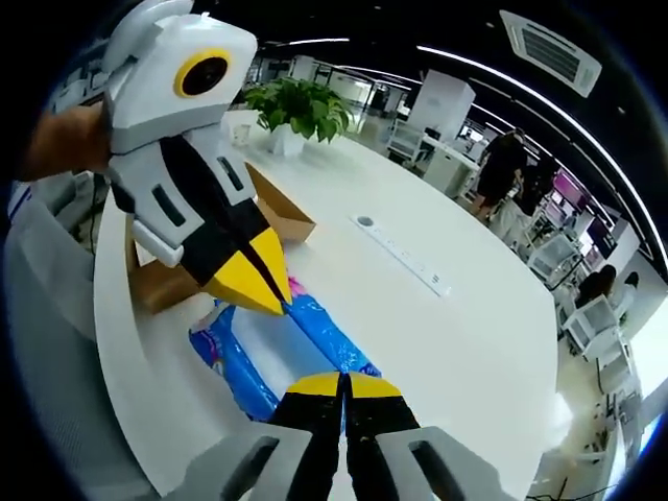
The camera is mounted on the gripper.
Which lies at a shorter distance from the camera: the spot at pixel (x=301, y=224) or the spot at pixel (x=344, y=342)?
the spot at pixel (x=344, y=342)

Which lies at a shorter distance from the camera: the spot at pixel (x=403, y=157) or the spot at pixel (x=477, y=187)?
the spot at pixel (x=477, y=187)

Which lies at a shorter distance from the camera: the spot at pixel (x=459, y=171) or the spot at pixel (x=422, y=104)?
the spot at pixel (x=459, y=171)

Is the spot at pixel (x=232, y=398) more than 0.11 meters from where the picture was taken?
yes

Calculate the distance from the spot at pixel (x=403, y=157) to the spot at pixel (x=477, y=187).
1.20 meters

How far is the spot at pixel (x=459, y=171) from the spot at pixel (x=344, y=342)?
3.23 meters

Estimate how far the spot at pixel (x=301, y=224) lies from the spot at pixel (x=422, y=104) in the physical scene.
5.71 meters

